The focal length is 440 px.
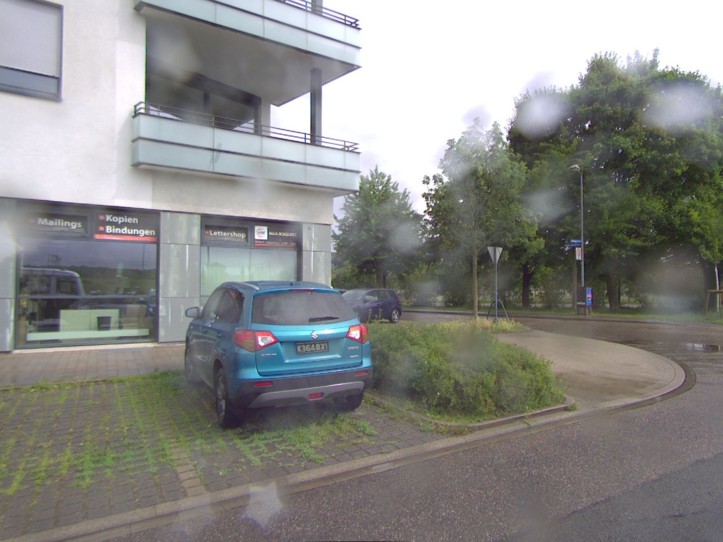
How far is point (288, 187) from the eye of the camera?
12301 mm

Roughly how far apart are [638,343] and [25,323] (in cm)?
1475

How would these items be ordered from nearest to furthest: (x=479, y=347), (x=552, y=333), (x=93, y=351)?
(x=479, y=347) → (x=93, y=351) → (x=552, y=333)

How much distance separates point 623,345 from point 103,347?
12.5 meters

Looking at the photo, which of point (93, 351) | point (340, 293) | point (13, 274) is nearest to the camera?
point (340, 293)

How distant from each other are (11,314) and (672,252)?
44065 millimetres

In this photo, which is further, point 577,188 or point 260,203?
point 577,188

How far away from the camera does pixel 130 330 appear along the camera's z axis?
1069 cm

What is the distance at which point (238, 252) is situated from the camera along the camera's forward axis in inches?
475

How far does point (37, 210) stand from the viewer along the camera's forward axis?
9720 mm

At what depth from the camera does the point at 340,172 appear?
12.7 meters

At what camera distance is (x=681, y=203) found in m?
23.9

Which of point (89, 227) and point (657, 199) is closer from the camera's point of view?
point (89, 227)

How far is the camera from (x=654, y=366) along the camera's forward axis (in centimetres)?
852

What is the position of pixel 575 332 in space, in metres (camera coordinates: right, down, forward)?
(6.97, 1.91, 14.44)

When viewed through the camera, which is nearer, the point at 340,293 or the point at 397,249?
the point at 340,293

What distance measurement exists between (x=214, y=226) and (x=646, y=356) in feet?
34.8

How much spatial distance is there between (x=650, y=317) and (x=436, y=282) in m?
27.6

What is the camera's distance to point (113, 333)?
34.8ft

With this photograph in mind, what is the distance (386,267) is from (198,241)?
32.2m

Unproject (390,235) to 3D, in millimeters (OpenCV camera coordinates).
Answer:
(2189, -2614, 33964)

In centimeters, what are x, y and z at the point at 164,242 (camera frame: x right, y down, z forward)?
(-473, -66, 1068)

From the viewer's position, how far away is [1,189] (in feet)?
29.9
